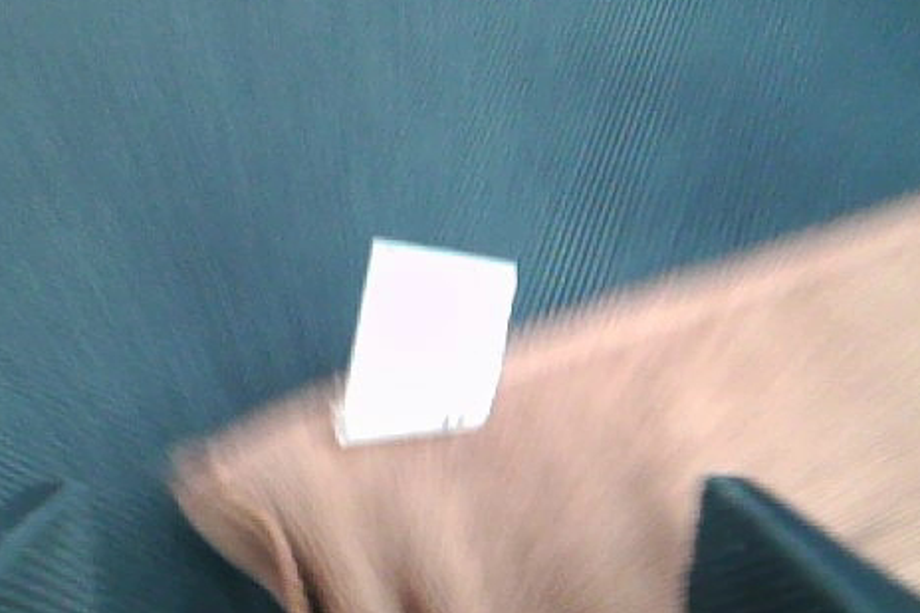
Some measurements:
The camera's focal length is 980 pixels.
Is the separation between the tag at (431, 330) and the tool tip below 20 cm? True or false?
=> true
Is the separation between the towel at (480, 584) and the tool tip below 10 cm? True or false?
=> true
